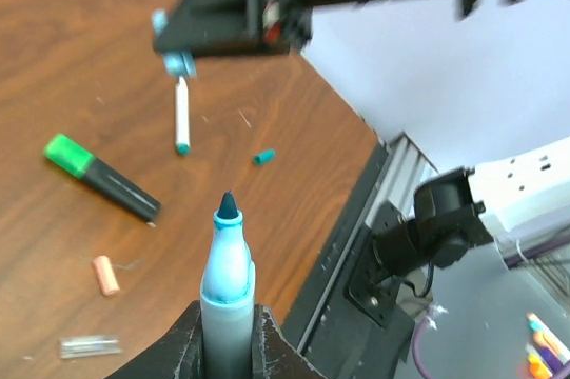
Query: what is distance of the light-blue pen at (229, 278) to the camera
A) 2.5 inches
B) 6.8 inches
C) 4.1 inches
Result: C
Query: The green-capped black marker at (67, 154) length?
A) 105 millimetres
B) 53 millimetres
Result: A
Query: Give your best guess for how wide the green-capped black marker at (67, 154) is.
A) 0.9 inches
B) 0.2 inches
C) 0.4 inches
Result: A
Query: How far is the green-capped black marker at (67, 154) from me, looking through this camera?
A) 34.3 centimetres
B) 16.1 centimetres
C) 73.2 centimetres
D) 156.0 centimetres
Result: A
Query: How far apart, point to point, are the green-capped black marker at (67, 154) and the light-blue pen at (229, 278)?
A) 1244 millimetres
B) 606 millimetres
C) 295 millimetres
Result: C
